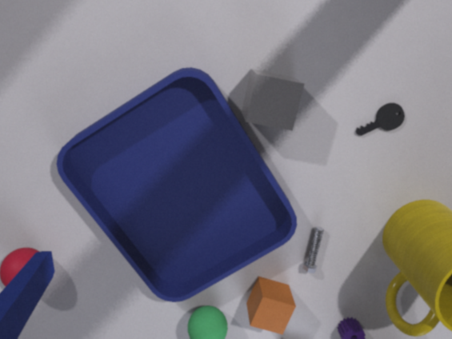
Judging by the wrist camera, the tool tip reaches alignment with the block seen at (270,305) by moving down.
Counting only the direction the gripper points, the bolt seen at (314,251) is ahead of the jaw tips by 26.6 centimetres.
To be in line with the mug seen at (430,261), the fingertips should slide 16.3 centimetres right.
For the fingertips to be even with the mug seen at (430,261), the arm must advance 20.1 centimetres.
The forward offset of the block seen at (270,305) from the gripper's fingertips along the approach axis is 23.9 centimetres.
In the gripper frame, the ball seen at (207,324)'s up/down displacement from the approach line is 22.7 centimetres down.
